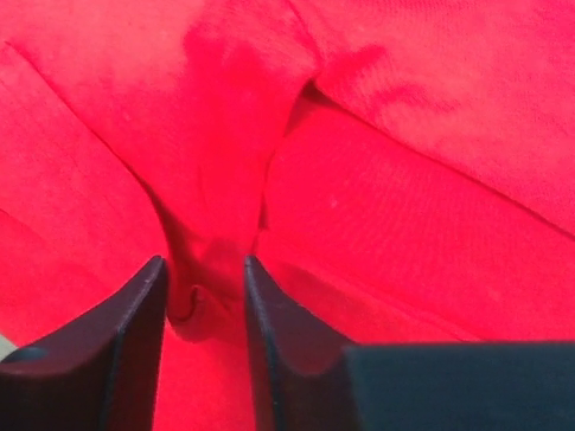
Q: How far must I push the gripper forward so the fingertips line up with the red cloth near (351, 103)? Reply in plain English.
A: Along where the gripper points, the separation between its tips and the red cloth near (351, 103) is 4.7cm.
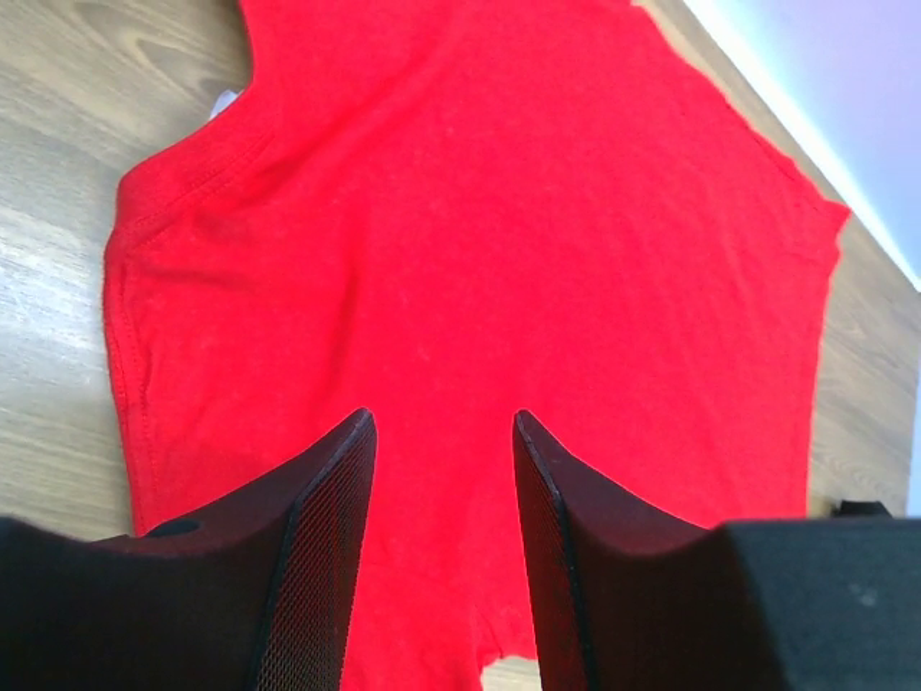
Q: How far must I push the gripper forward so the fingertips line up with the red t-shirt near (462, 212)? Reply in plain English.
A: Along where the gripper points, the separation between its tips and the red t-shirt near (462, 212) is 19.7cm.
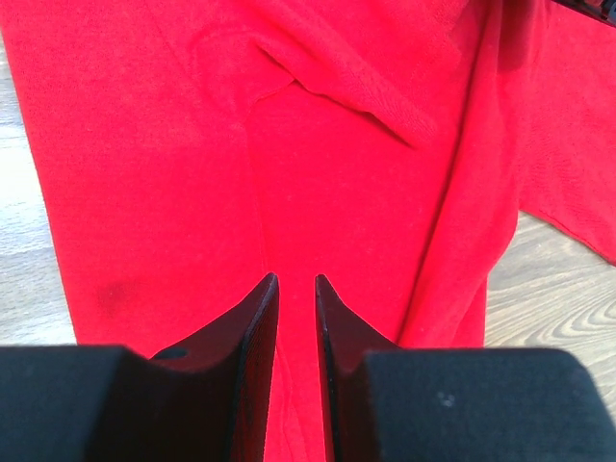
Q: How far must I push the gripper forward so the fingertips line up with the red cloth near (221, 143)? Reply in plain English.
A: Along where the gripper points, the separation between its tips and the red cloth near (221, 143) is 8.1cm.
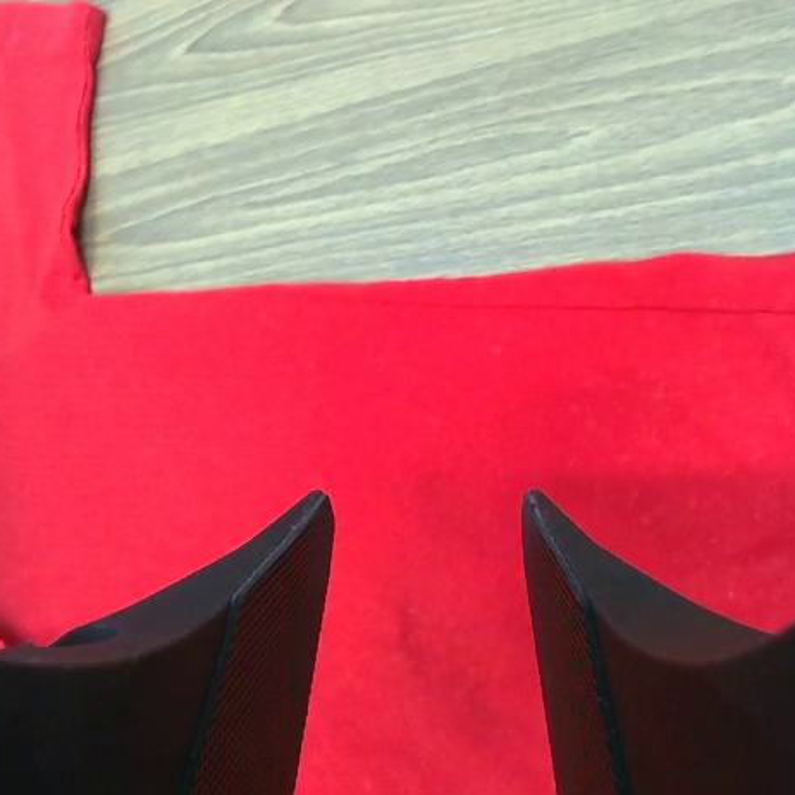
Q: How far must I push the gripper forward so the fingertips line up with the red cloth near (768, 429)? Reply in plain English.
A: Along where the gripper points, the separation between its tips and the red cloth near (768, 429) is 4.4cm.
